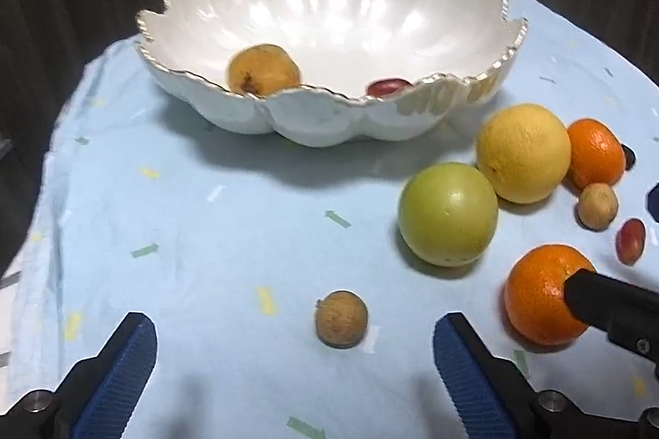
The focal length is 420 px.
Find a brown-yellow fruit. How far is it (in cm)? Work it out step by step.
Position in the image: (264, 69)
Endpoints: (227, 81), (292, 60)
Size in pixels = sqrt((292 - 227)**2 + (81 - 60)**2) = 68 px
Physical size ~ 4.3 cm
Depth = focal length * physical size / size in pixels = 420 * 4.3 / 68 = 26.6 cm
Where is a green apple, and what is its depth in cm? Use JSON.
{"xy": [447, 209], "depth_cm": 16.5}
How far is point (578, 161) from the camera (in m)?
0.20
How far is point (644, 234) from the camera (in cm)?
17.2
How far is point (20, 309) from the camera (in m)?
0.18
